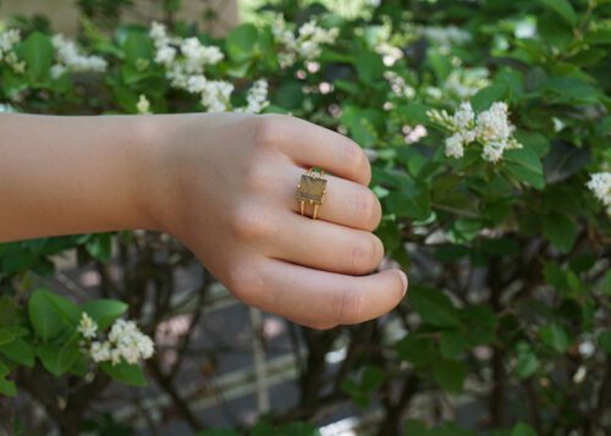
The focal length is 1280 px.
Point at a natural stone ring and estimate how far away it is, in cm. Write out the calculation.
Position in the image: (312, 191)
Endpoints: (312, 218), (313, 169)
Size in pixels = sqrt((313 - 312)^2 + (218 - 169)^2) = 49 px
Actual size: about 1.8 cm
Distance from the camera = focal length * actual size / size in pixels = 1280 * 1.8 / 49 = 47.0 cm
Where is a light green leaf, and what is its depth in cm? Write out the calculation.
Position in the image: (51, 314)
Endpoints: (28, 302), (75, 325)
Size in pixels = sqrt((75 - 28)^2 + (325 - 302)^2) = 52 px
Actual size: about 2.4 cm
Distance from the camera = focal length * actual size / size in pixels = 1280 * 2.4 / 52 = 59.1 cm
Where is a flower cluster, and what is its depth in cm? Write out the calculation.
Position in the image: (193, 71)
Endpoints: (149, 34), (259, 111)
Size in pixels = sqrt((259 - 149)^2 + (111 - 34)^2) = 134 px
Actual size: about 7.1 cm
Distance from the camera = focal length * actual size / size in pixels = 1280 * 7.1 / 134 = 67.8 cm
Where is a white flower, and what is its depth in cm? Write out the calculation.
Position in the image: (478, 130)
Endpoints: (429, 117), (521, 145)
Size in pixels = sqrt((521 - 429)^2 + (145 - 117)^2) = 96 px
Actual size: about 4.2 cm
Distance from the camera = focal length * actual size / size in pixels = 1280 * 4.2 / 96 = 56.0 cm
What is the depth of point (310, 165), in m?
0.499
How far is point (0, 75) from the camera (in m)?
0.707
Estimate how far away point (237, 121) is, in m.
0.502
